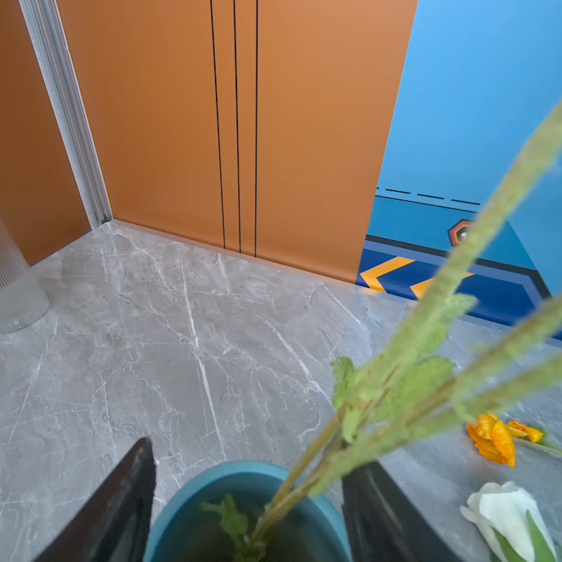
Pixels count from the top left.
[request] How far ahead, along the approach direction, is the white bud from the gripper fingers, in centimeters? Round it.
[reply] 9
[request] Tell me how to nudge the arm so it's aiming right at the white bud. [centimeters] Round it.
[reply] right: 22 / down: 20
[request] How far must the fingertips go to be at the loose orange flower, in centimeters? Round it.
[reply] 35
